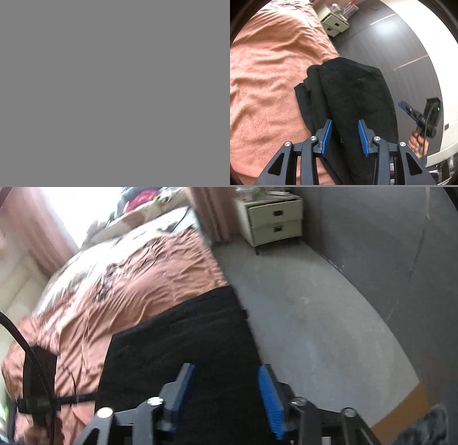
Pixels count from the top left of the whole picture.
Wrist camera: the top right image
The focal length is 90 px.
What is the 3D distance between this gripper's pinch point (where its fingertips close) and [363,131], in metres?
0.04

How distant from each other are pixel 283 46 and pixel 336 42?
125.8cm

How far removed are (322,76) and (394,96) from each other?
95.4 cm

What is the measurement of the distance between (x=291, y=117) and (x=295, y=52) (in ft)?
0.57

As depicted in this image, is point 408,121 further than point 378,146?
Yes

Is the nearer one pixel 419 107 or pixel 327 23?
pixel 419 107

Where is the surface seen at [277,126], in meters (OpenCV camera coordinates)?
(-0.122, 0.051, 0.119)

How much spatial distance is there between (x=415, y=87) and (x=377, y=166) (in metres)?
1.02

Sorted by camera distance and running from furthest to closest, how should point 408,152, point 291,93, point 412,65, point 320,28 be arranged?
point 412,65 > point 320,28 > point 291,93 > point 408,152

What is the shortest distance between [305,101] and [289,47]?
16.7cm

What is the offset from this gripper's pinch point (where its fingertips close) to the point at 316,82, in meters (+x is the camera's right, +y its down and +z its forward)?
(-0.048, -0.061, 0.013)

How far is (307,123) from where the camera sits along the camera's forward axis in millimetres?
148

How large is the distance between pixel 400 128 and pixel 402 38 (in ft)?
3.60

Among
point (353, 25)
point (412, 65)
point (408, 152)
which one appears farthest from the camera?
point (353, 25)

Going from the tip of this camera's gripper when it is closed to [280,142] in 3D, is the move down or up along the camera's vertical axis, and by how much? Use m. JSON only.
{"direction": "down", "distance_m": 0.046}

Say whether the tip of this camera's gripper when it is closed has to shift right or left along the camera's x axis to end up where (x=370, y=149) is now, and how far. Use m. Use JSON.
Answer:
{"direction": "right", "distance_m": 0.023}

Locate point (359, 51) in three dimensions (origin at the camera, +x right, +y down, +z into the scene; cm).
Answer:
(19.2, -60.4, 101.3)

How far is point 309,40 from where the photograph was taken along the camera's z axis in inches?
9.17

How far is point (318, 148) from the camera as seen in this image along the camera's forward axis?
67 mm

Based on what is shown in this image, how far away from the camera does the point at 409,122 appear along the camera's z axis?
817 millimetres

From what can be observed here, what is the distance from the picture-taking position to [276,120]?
0.397 feet

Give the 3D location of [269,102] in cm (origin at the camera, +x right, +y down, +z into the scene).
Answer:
(-13.9, 0.8, 11.8)

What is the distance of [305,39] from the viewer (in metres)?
0.22

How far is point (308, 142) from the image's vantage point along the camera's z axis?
0.223 feet

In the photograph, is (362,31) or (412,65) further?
(362,31)

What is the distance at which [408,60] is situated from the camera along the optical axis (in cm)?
70.8

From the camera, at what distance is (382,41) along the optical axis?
32.11 inches
